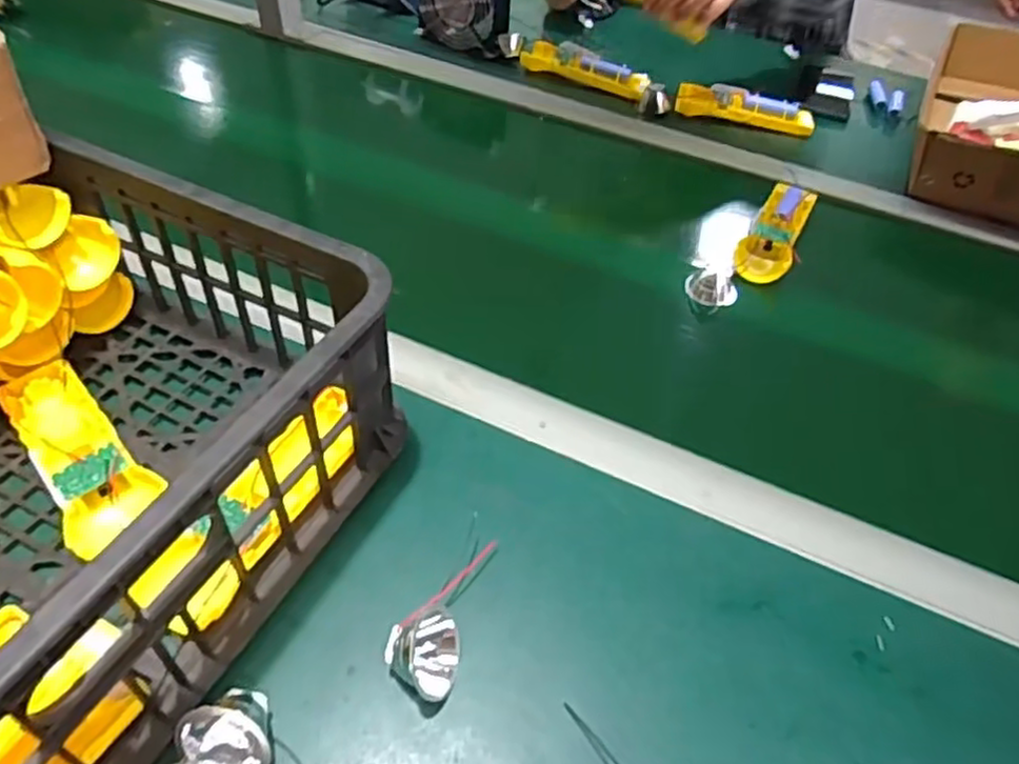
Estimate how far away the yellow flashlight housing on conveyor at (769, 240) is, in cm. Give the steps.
Opposite edges: (792, 184), (752, 284)
Actual span ≈ 10.5 cm
Span in pixels = √((792 - 752)² + (284 - 184)²) = 108 px
Focal length ≈ 720 px
Distance = focal length · actual span / span in pixels = 720 · 10.5 / 108 = 70.0 cm
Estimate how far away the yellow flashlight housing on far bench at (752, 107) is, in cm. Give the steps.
Opposite edges: (675, 95), (814, 121)
Actual span ≈ 17.3 cm
Span in pixels = √((814 - 675)² + (121 - 95)²) = 141 px
Distance = focal length · actual span / span in pixels = 720 · 17.3 / 141 = 88.3 cm
